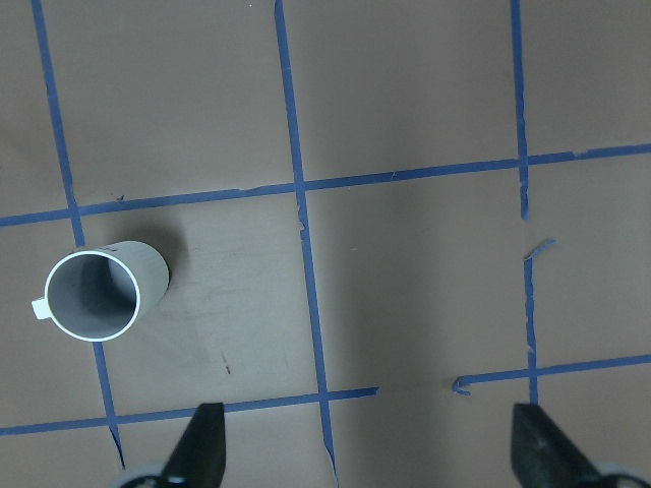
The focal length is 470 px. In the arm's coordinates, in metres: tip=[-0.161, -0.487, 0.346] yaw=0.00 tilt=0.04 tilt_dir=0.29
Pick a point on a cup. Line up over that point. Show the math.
Cup: at (100, 289)
Spot straight below the gripper: (330, 265)
Offset right in the image ≈ -0.246 m
Offset up in the image ≈ -0.017 m
Image right, in the arm's axes = (cos(yaw), sin(yaw)) = (cos(0.00), sin(0.00)) = (1.000, 0.000)
Image up, in the arm's axes = (-sin(yaw), cos(yaw)) = (0.000, 1.000)
Move = offset right × image right + offset up × image up = -0.246 × (1.000, 0.000) + (-0.017) × (0.000, 1.000) = (-0.246, -0.017) m
Goal = tip + move = (-0.161, -0.487) + (-0.246, -0.017) = (-0.407, -0.504) m
Distance to move = √((-0.246)² + (-0.017)²) = 0.247 m
Lined up already (within 0.02 m)? 0.247 ≥ 0.02, so no
